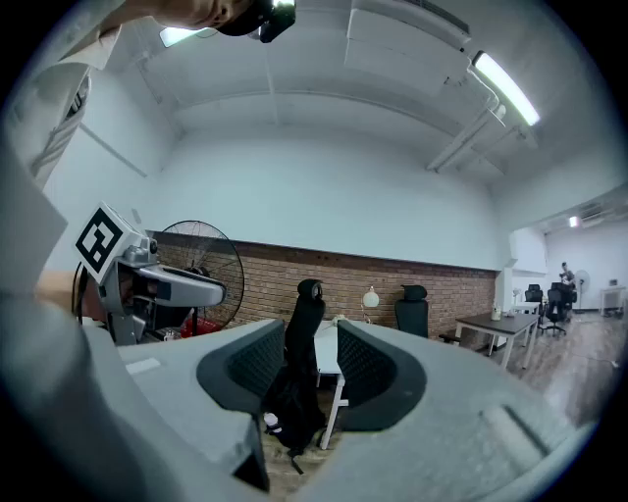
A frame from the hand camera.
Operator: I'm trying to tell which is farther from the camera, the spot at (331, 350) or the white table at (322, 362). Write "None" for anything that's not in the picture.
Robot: the spot at (331, 350)
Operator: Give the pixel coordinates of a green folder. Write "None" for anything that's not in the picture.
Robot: None
